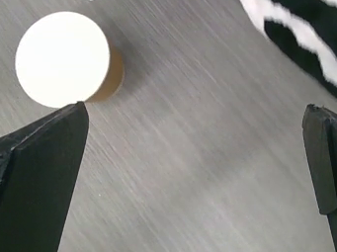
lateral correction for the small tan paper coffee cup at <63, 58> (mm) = left 123
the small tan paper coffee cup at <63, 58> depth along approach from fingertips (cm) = 15
